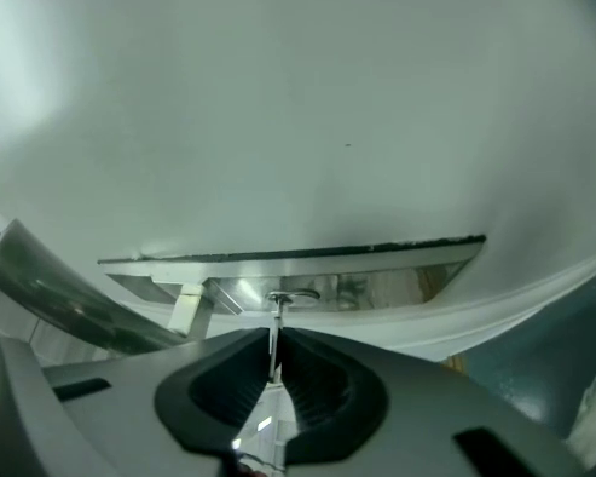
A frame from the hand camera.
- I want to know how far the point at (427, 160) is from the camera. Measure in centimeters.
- 7.1 centimeters
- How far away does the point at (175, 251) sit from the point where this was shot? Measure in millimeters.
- 123 millimeters
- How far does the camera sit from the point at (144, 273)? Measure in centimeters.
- 12.6 centimeters
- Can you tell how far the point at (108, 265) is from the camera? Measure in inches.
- 5.4 inches
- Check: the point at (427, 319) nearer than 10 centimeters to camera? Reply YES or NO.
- NO
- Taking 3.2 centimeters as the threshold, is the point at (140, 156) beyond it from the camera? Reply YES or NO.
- YES
